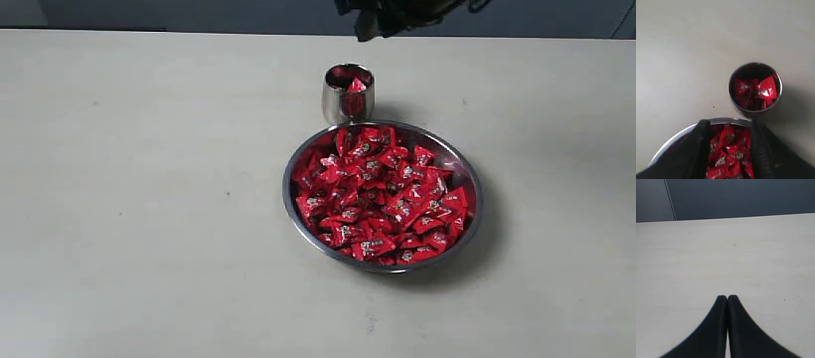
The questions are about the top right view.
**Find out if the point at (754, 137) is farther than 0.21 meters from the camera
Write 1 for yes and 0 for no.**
0

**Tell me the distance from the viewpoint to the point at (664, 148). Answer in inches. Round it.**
The camera is 11 inches from the point at (664, 148).

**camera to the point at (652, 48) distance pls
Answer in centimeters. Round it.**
Roughly 37 centimeters.

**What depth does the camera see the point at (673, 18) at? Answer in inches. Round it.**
Maybe 15 inches.

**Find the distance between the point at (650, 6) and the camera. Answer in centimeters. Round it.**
The camera is 40 centimeters from the point at (650, 6).

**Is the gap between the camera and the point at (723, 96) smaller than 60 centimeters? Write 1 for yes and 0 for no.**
1

